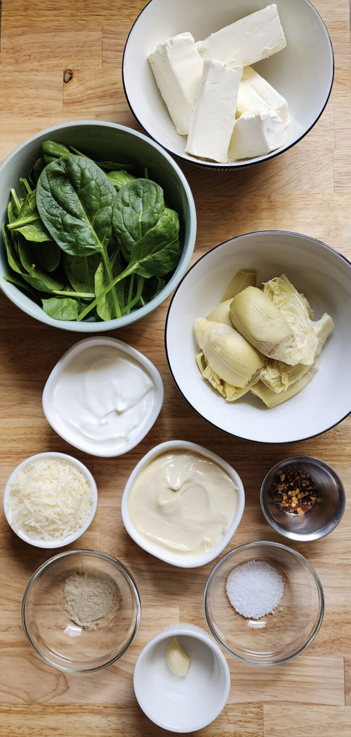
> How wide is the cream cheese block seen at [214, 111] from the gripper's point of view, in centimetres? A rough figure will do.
3 cm
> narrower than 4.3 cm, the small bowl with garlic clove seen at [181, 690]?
no
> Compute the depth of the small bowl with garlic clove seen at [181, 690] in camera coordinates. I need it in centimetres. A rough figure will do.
52 cm
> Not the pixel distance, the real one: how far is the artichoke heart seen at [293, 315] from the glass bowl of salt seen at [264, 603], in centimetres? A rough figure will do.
22 cm
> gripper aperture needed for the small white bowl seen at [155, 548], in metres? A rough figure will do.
0.09 m
